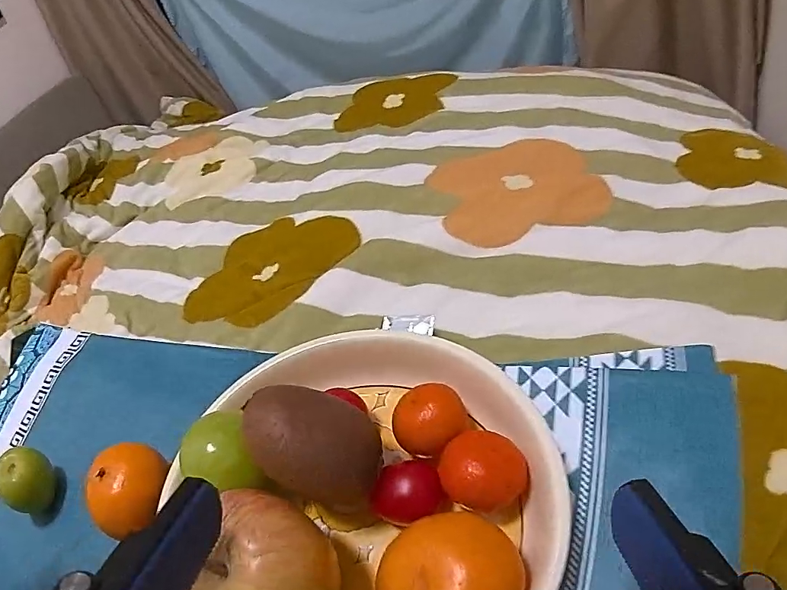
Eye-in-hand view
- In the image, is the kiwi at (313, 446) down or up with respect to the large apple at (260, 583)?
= up
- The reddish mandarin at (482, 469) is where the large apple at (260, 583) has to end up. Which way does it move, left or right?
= right
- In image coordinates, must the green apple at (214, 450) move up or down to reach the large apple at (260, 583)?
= down
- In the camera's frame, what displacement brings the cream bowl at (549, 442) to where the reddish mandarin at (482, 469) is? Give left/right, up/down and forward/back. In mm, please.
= 29 left / 10 down / 3 back
